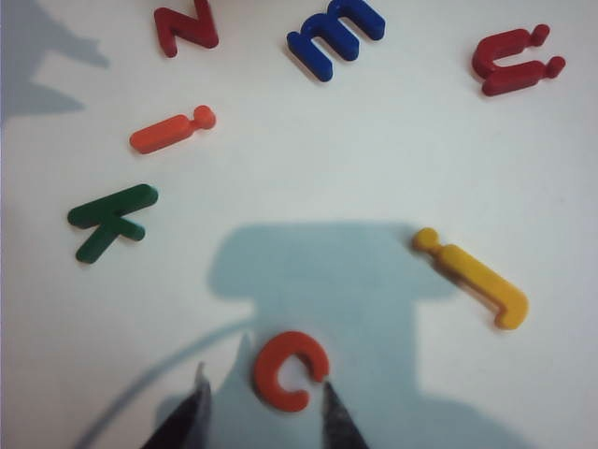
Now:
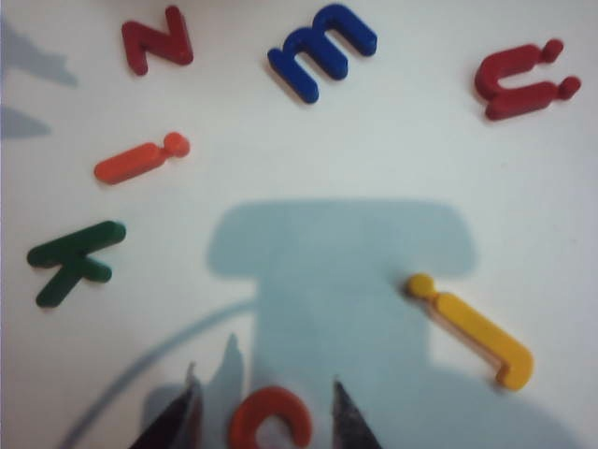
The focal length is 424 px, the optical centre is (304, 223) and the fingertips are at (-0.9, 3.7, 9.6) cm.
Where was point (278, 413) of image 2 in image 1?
[297, 353]
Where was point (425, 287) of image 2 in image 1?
[430, 241]
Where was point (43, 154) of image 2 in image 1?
[79, 127]
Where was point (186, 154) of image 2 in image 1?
[212, 127]
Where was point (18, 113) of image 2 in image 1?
[54, 91]
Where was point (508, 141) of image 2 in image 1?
[503, 114]
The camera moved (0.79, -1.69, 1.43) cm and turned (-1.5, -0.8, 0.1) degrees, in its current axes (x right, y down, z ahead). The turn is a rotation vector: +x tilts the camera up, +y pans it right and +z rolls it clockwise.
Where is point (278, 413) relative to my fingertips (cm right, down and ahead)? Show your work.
In image 1: (297, 353)
Lens distortion: small
With the camera's turn undone = (297, 353) rotated by (1.5, 0.8, -0.1) degrees = (303, 341)
Parallax in y = 341 - 413 = -72 px
Pixels from centre = 341 - 223 = 118 px
Depth = (focal length · move down - pixels from centre · move ahead) / parallax = (424 · (-1.69) - 118 · 1.43) / (-72) = (-716.56 - 168.74) / (-72) = -885.3 / (-72) = 12.3 cm
Right of the camera = (x - centre x) · depth / focal length = (278 - 304) · 12.3 / 424 = -0.8 cm
Down from the camera = (y - centre y) · depth / focal length = (413 - 223) · 12.3 / 424 = 5.5 cm
From the fingertips = (right, down, depth) - fingertips = (-0.8, 5.5, 12.3) - (-0.9, 3.7, 9.6) = (0.1, 1.8, 2.7) cm
Would the fingertips close on that exact spot? no
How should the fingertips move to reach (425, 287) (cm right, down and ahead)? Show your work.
In image 1: (430, 241)
Lens distortion: small
With the camera's turn undone = (430, 241) rotated by (1.5, 0.8, -0.1) degrees = (436, 230)
Parallax in y = 230 - 287 = -57 px
Pixels from centre = 230 - 223 = 7 px
Depth = (focal length · move down - pixels from centre · move ahead) / parallax = (424 · (-1.69) - 7 · 1.43) / (-57) = (-716.56 - 10.01) / (-57) = -726.57 / (-57) = 12.7 cm
Right of the camera = (x - centre x) · depth / focal length = (425 - 304) · 12.7 / 424 = 3.6 cm
Down from the camera = (y - centre y) · depth / focal length = (287 - 223) · 12.7 / 424 = 1.9 cm
From the fingertips = (right, down, depth) - fingertips = (3.6, 1.9, 12.7) - (-0.9, 3.7, 9.6) = (4.5, -1.8, 3.1) cm
Would the fingertips close on that exact spot? no
